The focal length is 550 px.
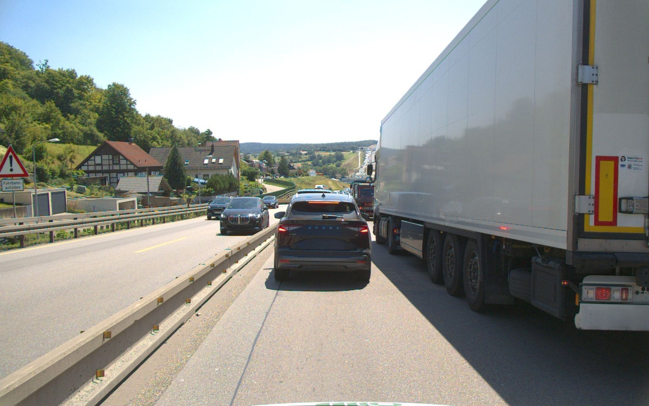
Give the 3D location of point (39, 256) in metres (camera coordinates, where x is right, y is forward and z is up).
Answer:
(-7.98, 15.00, -1.49)

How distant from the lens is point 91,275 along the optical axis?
11324mm

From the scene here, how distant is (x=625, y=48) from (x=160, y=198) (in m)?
69.6

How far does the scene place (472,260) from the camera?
8174 millimetres

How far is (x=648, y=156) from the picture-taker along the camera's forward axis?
4.18 m

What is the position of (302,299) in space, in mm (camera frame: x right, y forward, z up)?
(-424, 8466, -1481)

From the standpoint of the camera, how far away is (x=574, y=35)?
4681 mm

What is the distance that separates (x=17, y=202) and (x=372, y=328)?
5216 centimetres

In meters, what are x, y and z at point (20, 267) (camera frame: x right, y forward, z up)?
(-7.20, 12.70, -1.50)

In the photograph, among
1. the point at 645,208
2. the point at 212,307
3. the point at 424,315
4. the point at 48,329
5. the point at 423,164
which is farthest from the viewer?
the point at 423,164

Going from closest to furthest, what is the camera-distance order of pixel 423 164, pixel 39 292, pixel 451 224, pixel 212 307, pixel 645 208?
pixel 645 208
pixel 212 307
pixel 451 224
pixel 39 292
pixel 423 164

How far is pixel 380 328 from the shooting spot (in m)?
6.57

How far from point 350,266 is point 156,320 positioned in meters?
4.23

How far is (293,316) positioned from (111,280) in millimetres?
4973

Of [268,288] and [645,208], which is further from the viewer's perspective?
[268,288]

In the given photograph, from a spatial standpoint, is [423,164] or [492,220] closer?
[492,220]

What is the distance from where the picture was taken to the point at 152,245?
18490 millimetres

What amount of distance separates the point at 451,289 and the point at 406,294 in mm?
1136

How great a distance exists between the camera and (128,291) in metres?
9.22

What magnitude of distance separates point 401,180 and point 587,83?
31.1 feet

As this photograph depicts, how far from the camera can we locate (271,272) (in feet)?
37.6

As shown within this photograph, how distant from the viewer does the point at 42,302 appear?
826 centimetres

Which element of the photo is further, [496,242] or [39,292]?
[39,292]
